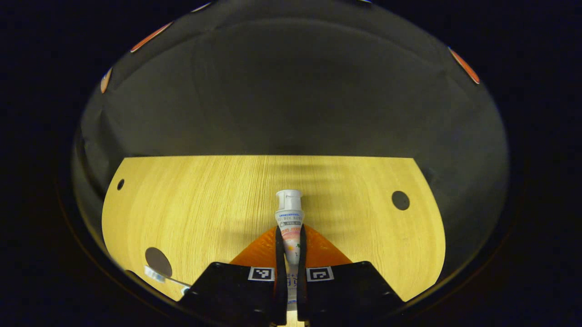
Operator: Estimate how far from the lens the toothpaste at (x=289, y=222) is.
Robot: 13.6 cm
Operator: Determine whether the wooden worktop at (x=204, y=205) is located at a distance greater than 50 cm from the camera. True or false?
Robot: false
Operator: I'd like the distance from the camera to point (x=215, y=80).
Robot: 14.4 cm
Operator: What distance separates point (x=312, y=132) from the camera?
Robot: 24.6 cm
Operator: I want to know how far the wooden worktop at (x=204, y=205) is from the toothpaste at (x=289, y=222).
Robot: 19.5 cm
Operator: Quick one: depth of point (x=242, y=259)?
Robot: 8.2 cm
